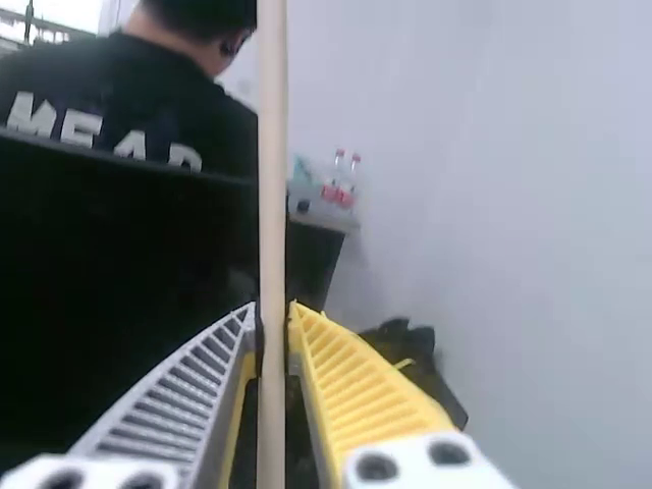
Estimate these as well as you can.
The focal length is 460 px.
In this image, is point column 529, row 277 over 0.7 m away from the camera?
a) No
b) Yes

b

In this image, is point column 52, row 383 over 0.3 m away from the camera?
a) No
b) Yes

b

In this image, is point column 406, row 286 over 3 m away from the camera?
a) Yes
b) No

b

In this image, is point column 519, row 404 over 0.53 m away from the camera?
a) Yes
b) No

a

